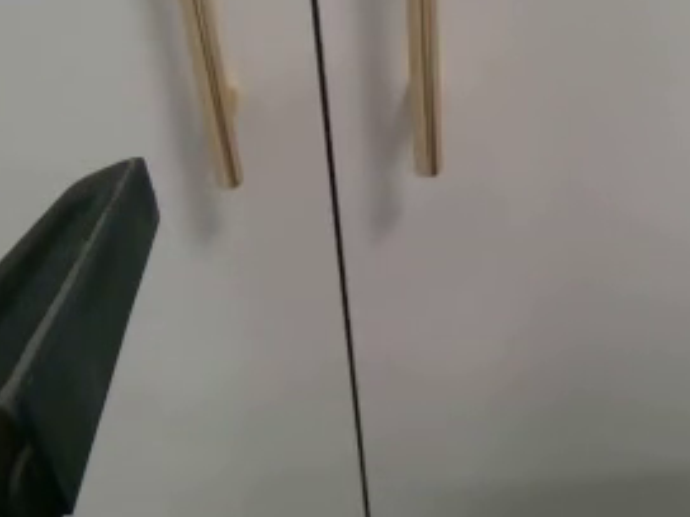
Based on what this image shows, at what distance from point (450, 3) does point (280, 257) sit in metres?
0.132

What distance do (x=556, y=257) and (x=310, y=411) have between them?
148mm

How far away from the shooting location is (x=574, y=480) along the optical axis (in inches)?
18.61

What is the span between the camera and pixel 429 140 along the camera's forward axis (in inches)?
12.08

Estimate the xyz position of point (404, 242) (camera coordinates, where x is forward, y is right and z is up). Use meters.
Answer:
(0.358, 0.026, 0.007)

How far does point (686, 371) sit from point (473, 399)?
112mm

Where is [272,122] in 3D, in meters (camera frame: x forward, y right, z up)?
(0.319, -0.028, 0.052)

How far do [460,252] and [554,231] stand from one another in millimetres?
42

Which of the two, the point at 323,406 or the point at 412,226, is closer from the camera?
the point at 412,226

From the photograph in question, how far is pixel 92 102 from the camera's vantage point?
310 millimetres

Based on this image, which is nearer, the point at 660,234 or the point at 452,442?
the point at 660,234

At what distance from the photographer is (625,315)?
1.288ft

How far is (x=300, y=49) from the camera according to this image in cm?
30.0

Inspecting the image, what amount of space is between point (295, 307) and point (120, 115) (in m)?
0.118

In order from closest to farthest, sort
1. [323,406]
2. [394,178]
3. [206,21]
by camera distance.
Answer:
[206,21] < [394,178] < [323,406]

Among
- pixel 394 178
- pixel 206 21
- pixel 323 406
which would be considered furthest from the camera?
pixel 323 406

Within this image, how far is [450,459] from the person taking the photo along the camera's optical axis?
455 millimetres

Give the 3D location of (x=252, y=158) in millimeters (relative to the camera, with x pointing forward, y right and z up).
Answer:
(329, -37, 40)

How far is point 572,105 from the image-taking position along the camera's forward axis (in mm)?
318

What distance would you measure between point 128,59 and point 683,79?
211 millimetres

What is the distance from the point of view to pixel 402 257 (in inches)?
14.33

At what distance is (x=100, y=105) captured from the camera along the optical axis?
0.311 metres

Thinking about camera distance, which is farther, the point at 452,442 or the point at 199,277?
the point at 452,442
